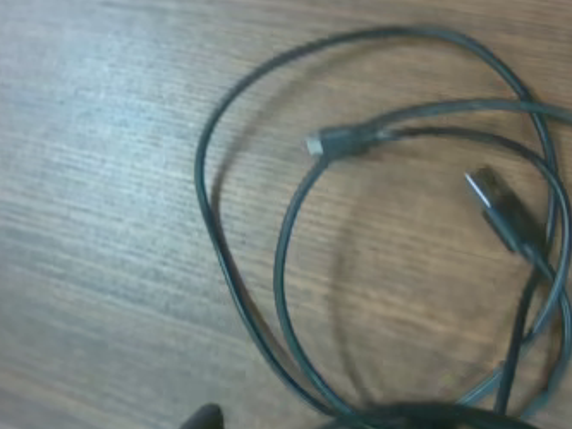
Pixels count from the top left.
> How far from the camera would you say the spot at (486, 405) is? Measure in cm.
Approx. 18.1 cm.
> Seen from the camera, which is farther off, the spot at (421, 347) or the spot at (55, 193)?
The spot at (55, 193).
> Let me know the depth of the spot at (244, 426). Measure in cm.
Approx. 20.5 cm.
